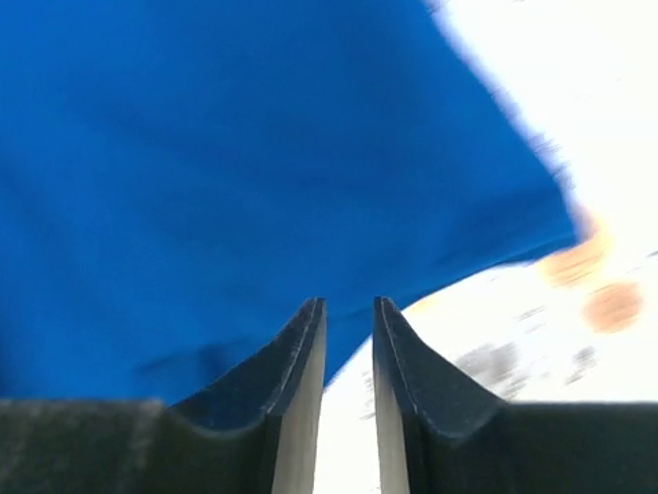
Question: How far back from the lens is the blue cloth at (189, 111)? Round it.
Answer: 18 cm

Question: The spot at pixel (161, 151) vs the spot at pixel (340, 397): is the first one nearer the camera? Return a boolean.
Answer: true

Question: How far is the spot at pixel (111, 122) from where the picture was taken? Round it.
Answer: 18 cm

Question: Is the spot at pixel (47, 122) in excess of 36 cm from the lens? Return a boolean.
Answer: false

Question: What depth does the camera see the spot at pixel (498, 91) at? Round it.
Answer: 19 cm

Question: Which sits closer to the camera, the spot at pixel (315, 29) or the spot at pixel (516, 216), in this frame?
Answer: the spot at pixel (315, 29)

